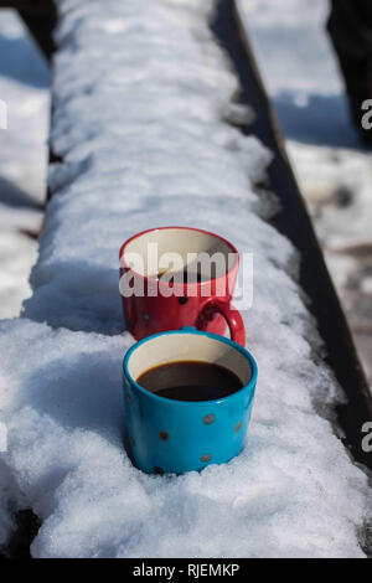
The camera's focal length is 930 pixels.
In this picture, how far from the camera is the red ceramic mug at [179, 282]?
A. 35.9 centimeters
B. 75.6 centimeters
B
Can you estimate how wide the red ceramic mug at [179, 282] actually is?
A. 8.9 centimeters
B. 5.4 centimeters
A
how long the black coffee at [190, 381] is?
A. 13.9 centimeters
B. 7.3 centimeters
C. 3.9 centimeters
B
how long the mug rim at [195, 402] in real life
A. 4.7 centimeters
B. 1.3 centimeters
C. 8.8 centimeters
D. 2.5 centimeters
C
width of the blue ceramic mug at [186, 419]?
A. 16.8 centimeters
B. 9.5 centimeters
B
